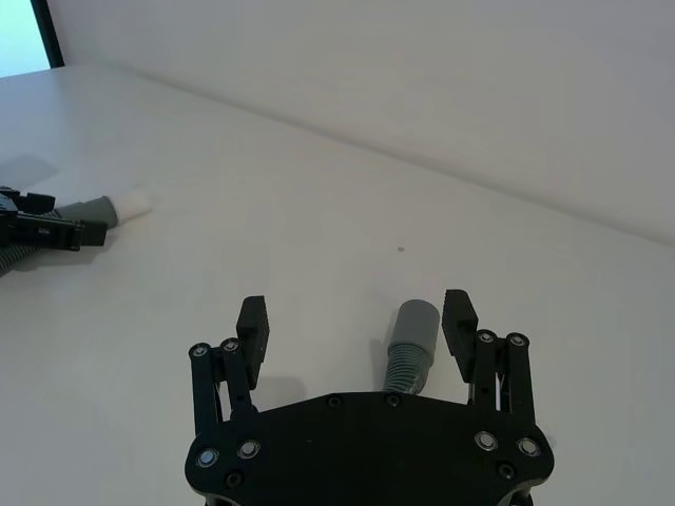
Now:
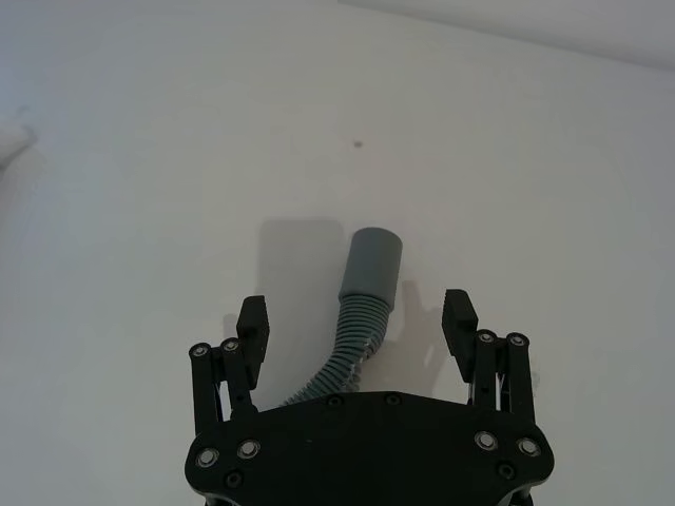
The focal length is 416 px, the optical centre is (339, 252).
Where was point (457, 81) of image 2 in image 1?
[478, 218]
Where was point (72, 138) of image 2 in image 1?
[178, 210]
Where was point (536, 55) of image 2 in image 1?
[537, 210]
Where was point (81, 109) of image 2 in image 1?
[188, 192]
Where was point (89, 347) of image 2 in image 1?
[170, 362]
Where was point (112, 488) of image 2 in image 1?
[175, 481]
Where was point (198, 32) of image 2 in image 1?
[283, 157]
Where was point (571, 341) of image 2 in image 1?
[577, 418]
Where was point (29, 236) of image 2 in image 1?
[133, 272]
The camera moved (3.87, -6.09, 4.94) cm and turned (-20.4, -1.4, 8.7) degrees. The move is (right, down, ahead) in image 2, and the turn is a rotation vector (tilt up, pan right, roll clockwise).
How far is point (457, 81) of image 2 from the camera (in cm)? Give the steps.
Match in image 1: (478, 218)
Lens distortion: small
Corrected for the turn = (478, 218) rotated by (20.4, 1.4, -8.7) degrees = (486, 32)
Disparity in y = 32 − 81 = -49 px
Pixels from centre = 32 − 252 = -220 px
Depth = (focal length × move down − pixels from centre × move ahead) / disparity = (416 × (-6.09) − (-220) × 4.94) / (-49) = (-2533.44 − (-1086.8)) / (-49) = -1446.64 / (-49) = 29.5 cm
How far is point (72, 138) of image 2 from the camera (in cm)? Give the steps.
Match in image 1: (178, 210)
Lens distortion: small
Corrected for the turn = (178, 210) rotated by (20.4, 1.4, -8.7) degrees = (158, 77)
Disparity in x = 158 − 72 = 86 px
Pixels from centre = 158 − 339 = -181 px
Depth = (focal length × move right − pixels from centre × move ahead) / disparity = (416 × 3.87 − (-181) × 4.94) / 86 = (1609.92 − (-894.14)) / 86 = 2504.06 / 86 = 29.1 cm
